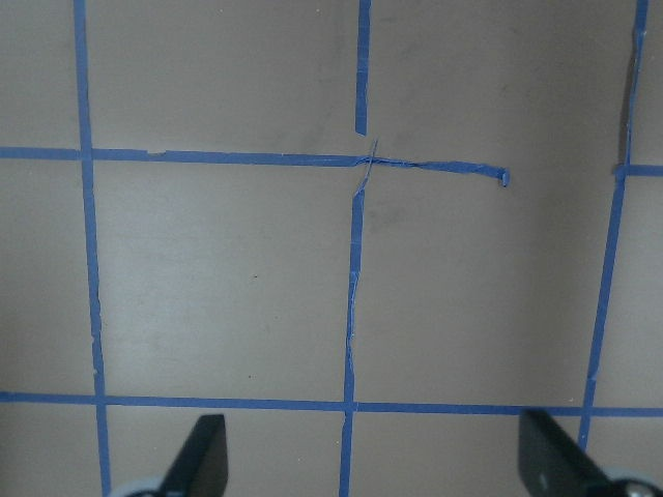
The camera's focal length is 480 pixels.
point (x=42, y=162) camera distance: 430 mm
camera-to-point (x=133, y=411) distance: 477 mm
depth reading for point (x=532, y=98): 421 mm
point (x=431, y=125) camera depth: 426 mm
